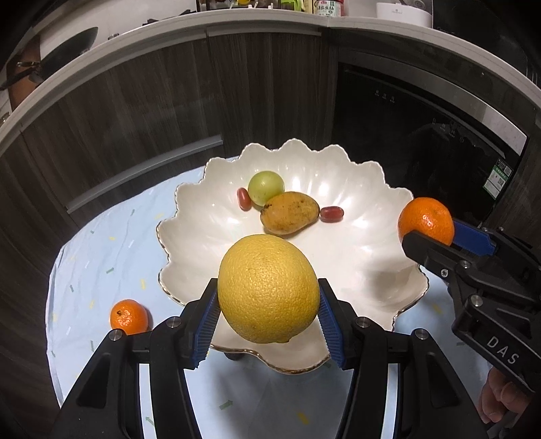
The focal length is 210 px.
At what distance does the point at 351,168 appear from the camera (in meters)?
0.267

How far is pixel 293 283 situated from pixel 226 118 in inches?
23.60

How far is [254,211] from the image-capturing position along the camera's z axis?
28.7 centimetres

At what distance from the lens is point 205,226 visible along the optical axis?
9.78 inches

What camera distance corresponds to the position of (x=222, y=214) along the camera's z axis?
27.3 cm

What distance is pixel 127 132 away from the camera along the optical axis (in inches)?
16.84

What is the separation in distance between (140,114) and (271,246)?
1.842 ft

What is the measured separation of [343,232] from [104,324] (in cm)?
33.5

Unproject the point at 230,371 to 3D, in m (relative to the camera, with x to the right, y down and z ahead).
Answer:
(-0.037, 0.138, 0.165)

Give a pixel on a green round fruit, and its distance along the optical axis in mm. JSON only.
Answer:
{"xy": [266, 187], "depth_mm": 258}

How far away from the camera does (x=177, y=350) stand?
0.202 feet

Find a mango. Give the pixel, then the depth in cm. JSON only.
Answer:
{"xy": [289, 213], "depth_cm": 23.5}

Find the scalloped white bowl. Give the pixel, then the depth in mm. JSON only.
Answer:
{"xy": [355, 189], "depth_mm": 266}

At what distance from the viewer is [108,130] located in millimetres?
390

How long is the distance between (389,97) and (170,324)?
638 millimetres

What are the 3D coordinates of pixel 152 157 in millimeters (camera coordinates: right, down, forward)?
(-343, -215, 523)

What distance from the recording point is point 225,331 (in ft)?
0.492

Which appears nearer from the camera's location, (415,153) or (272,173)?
(272,173)

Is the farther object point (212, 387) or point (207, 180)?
point (207, 180)

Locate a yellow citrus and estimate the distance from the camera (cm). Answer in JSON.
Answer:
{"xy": [269, 287], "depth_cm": 8.5}

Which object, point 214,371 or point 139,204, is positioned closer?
point 214,371

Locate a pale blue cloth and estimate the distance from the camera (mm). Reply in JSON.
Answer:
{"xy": [100, 243], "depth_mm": 265}
